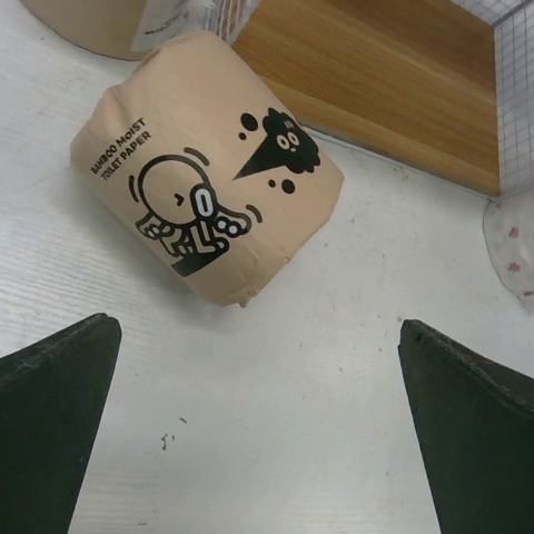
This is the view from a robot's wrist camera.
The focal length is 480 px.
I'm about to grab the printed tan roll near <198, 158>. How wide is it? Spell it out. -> Four inches.
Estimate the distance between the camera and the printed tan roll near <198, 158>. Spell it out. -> Nine inches.
